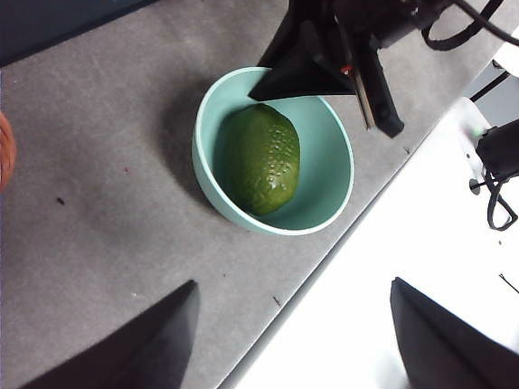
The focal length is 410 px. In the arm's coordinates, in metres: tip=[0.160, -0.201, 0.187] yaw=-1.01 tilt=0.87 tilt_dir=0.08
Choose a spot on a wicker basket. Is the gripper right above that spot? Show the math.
Wicker basket: at (6, 138)
Going straight down, the gripper lands at: (167, 327)
Gap right in the image ≈ -0.098 m
Gap up in the image ≈ 0.077 m
Image right, in the arm's axes = (cos(yaw), sin(yaw)) = (cos(-1.01), sin(-1.01)) = (0.532, -0.847)
Image up, in the arm's axes = (-sin(yaw), cos(yaw)) = (0.847, 0.532)
Move = gap right · image right + gap up · image up = -0.098 · (0.532, -0.847) + 0.077 · (0.847, 0.532) = (0.013, 0.124) m
Goal = tip + move = (0.160, -0.201) + (0.013, 0.124) = (0.173, -0.077) m
Length of the move = √(0.013² + 0.124²) = 0.125 m
Lined up (within 0.02 m)? 0.125 ≥ 0.02, so no
